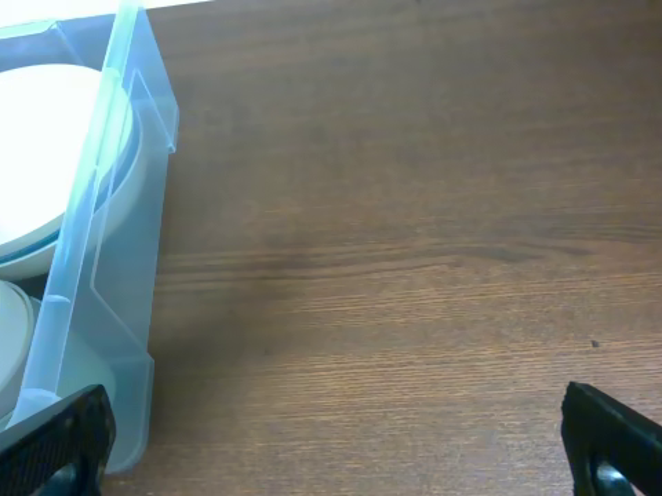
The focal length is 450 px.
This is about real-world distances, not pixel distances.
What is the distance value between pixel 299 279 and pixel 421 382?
0.379 feet

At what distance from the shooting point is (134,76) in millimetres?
335

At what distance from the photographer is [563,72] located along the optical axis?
1.449 feet

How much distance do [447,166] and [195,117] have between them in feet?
0.835

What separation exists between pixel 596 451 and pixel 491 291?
0.250 meters

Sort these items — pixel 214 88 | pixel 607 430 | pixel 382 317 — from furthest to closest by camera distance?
1. pixel 214 88
2. pixel 382 317
3. pixel 607 430

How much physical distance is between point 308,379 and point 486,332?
0.126 meters

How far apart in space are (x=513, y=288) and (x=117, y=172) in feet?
0.963

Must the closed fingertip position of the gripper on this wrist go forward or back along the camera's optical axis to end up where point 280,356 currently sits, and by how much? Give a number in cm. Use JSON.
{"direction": "forward", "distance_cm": 21.7}

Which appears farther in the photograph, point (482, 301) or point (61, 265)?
point (482, 301)

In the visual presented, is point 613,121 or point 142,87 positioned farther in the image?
point 613,121

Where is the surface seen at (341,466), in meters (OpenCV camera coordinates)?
(0.006, 0.133, 0.272)

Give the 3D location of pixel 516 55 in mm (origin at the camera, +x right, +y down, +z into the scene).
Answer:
(191, -199, 460)

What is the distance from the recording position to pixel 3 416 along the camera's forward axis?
0.210m

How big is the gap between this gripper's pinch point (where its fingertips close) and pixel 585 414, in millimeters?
51

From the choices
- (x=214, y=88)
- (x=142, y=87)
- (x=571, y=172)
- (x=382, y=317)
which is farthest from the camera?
(x=214, y=88)

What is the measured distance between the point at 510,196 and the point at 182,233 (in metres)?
0.274

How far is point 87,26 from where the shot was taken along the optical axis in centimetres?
39.8

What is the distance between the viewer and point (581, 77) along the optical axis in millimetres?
436

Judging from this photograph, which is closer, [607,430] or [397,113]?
[607,430]

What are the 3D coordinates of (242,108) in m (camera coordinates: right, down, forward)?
(-0.090, -0.142, 0.453)

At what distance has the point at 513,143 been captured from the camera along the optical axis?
0.397 metres

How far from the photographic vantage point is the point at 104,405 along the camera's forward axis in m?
0.093

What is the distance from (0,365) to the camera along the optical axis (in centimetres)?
20.1

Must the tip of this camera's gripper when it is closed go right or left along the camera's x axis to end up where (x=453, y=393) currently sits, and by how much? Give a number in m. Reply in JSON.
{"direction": "right", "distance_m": 0.080}

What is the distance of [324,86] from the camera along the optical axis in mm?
461

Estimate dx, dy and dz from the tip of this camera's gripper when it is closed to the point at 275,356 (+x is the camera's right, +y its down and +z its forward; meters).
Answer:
(-0.038, 0.041, 0.217)
